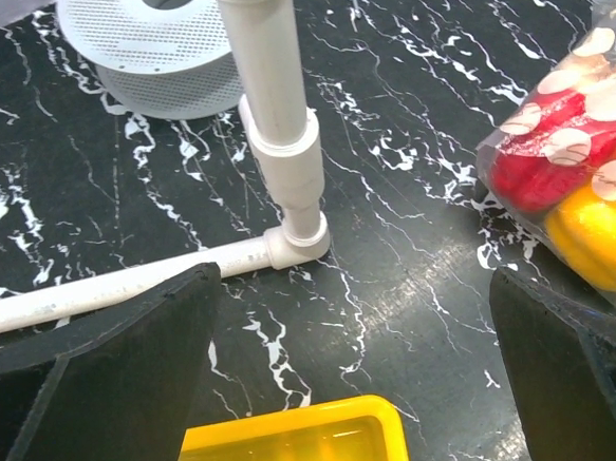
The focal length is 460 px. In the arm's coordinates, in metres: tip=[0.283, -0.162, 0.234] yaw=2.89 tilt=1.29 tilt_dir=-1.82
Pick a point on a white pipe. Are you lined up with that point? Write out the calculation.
White pipe: at (275, 121)
Going straight down, the gripper lands at: (355, 358)
Gap right in the image ≈ -0.034 m
Gap up in the image ≈ 0.076 m
Image right, in the arm's axes = (cos(yaw), sin(yaw)) = (cos(2.89), sin(2.89)) = (-0.969, 0.249)
Image up, in the arm's axes = (-sin(yaw), cos(yaw)) = (-0.249, -0.969)
Move = gap right × image right + gap up × image up = -0.034 × (-0.969, 0.249) + 0.076 × (-0.249, -0.969) = (0.014, -0.082) m
New position = tip + move = (0.283, -0.162) + (0.014, -0.082) = (0.297, -0.244) m
Distance to move = √(0.014² + (-0.082)²) = 0.083 m
Lined up (within 0.02 m)? 0.083 ≥ 0.02, so no
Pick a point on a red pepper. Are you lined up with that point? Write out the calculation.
Red pepper: at (544, 169)
Going straight down, the gripper lands at: (355, 358)
Gap right in the image ≈ 0.131 m
Gap up in the image ≈ 0.116 m
Image right, in the arm's axes = (cos(yaw), sin(yaw)) = (cos(2.89), sin(2.89)) = (-0.969, 0.249)
Image up, in the arm's axes = (-sin(yaw), cos(yaw)) = (-0.249, -0.969)
Move = gap right × image right + gap up × image up = 0.131 × (-0.969, 0.249) + 0.116 × (-0.249, -0.969) = (-0.156, -0.080) m
New position = tip + move = (0.283, -0.162) + (-0.156, -0.080) = (0.127, -0.242) m
Distance to move = √((-0.156)² + (-0.080)²) = 0.175 m
Lined up (within 0.02 m)? 0.175 ≥ 0.02, so no
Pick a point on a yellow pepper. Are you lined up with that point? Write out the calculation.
Yellow pepper: at (602, 237)
Going straight down, the gripper lands at: (355, 358)
Gap right in the image ≈ 0.171 m
Gap up in the image ≈ 0.072 m
Image right, in the arm's axes = (cos(yaw), sin(yaw)) = (cos(2.89), sin(2.89)) = (-0.969, 0.249)
Image up, in the arm's axes = (-sin(yaw), cos(yaw)) = (-0.249, -0.969)
Move = gap right × image right + gap up × image up = 0.171 × (-0.969, 0.249) + 0.072 × (-0.249, -0.969) = (-0.184, -0.027) m
New position = tip + move = (0.283, -0.162) + (-0.184, -0.027) = (0.099, -0.189) m
Distance to move = √((-0.184)² + (-0.027)²) = 0.186 m
Lined up (within 0.02 m)? 0.186 ≥ 0.02, so no
